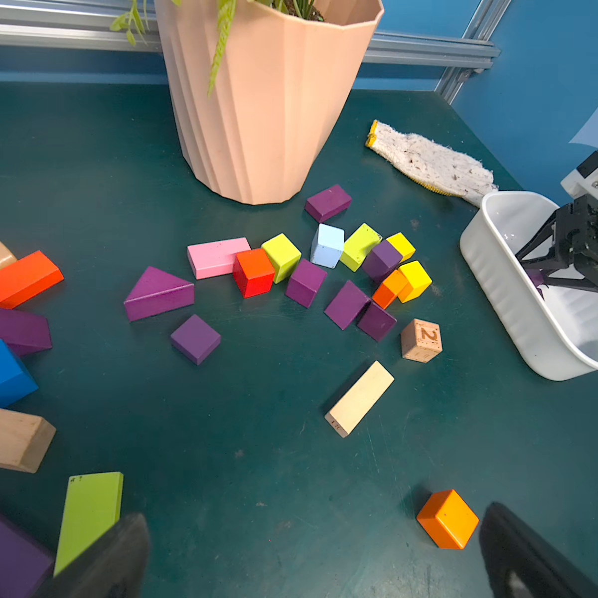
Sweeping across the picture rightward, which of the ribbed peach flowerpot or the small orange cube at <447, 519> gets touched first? the ribbed peach flowerpot
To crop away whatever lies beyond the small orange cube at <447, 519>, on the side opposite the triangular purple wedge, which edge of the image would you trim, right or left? right
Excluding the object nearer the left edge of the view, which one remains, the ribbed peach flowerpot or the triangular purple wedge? the ribbed peach flowerpot
